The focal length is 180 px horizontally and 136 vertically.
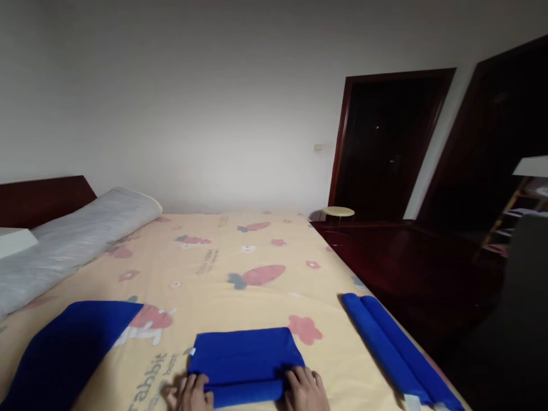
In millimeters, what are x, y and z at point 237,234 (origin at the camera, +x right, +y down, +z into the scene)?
(-263, 278, 1248)

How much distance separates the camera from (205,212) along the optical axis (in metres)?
1.663

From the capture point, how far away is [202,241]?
113.4 centimetres

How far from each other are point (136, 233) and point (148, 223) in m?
0.179

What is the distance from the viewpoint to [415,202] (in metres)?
2.850

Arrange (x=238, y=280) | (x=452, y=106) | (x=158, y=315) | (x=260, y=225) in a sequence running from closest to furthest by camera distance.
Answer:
(x=158, y=315) → (x=238, y=280) → (x=260, y=225) → (x=452, y=106)

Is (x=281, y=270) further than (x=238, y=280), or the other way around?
(x=281, y=270)

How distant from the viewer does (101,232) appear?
36.35 inches

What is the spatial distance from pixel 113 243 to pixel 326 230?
2.276 m

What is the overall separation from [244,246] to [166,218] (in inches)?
38.57

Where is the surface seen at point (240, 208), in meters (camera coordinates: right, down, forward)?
(-0.334, 0.036, 1.724)

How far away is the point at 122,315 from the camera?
1.856 feet

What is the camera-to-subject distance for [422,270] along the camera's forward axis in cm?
174.0

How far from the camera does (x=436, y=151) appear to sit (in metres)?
2.381

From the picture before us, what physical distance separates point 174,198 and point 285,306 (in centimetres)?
161.2

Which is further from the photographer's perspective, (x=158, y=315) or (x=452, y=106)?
(x=452, y=106)

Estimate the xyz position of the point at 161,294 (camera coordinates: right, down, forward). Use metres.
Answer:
(-0.474, 0.504, 0.676)

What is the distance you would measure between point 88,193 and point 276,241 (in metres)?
1.742

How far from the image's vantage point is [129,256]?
92.2 cm

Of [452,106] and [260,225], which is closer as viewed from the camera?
[260,225]

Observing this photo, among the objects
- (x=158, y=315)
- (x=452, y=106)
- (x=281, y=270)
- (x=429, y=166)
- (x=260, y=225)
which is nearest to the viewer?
(x=158, y=315)

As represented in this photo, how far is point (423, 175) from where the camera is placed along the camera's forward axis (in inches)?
103.40

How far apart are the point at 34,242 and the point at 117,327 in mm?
882
